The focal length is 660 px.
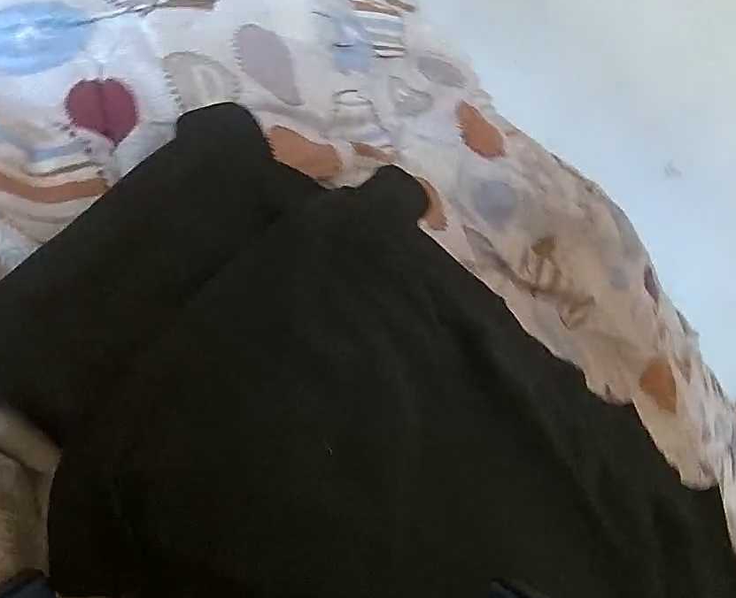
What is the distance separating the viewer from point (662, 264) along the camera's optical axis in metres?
1.52

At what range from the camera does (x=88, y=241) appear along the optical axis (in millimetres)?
180

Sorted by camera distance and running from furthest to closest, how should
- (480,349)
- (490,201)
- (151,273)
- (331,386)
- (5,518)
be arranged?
(490,201) > (480,349) > (331,386) > (151,273) > (5,518)

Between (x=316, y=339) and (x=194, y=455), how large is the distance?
0.08 meters

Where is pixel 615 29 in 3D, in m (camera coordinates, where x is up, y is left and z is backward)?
(0.629, -0.574, -1.349)

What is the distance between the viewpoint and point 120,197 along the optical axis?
0.20m

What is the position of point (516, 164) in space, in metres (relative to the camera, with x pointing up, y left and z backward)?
(0.125, -0.137, -0.591)

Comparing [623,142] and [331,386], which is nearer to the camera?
[331,386]

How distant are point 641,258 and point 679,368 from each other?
132 mm

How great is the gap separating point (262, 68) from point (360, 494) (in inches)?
10.46

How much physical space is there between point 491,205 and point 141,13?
1.107 feet

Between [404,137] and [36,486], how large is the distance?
0.44 metres

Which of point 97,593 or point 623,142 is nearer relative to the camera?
point 97,593

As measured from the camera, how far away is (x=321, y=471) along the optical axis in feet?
0.59

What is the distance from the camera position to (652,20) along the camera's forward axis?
1330mm

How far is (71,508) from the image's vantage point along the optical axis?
128 millimetres

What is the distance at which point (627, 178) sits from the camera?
146.3cm

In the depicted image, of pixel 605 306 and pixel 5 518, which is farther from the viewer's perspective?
pixel 605 306

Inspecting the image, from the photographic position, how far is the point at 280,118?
1.184 feet

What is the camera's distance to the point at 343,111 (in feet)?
1.43

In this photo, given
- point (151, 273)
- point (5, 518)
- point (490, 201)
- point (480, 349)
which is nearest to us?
point (5, 518)

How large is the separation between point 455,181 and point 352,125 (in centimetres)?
13.4

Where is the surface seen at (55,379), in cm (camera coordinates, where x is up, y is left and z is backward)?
(-1.8, 7.5, -14.7)
